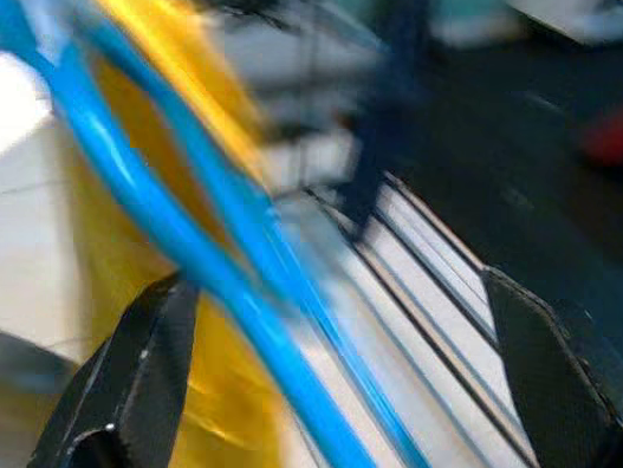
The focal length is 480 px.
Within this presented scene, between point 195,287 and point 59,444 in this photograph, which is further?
point 195,287

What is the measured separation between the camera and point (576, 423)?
0.258ft

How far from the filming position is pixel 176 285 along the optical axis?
96 millimetres

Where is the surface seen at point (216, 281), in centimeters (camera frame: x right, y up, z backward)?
(-2.0, -1.0, -9.8)

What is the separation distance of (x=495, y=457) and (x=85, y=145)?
0.936m

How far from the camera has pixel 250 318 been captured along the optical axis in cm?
9.4

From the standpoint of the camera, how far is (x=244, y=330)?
96 mm

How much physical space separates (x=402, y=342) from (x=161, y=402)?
95.3 centimetres

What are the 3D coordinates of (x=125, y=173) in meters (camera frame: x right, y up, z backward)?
(-0.036, 0.012, -0.091)

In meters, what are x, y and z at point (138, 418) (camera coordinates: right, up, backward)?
(-0.026, -0.028, -0.073)

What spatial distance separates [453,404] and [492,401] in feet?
0.255

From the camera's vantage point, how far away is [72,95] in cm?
9.4

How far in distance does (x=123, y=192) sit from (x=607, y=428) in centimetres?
8.9

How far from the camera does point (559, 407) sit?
0.273 feet

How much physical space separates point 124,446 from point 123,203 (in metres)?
0.044

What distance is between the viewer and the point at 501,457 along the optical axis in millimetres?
857

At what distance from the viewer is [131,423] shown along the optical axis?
0.231 feet

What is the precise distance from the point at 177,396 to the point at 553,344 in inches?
2.71

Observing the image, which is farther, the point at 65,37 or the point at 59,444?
the point at 65,37

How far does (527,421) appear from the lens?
96 millimetres
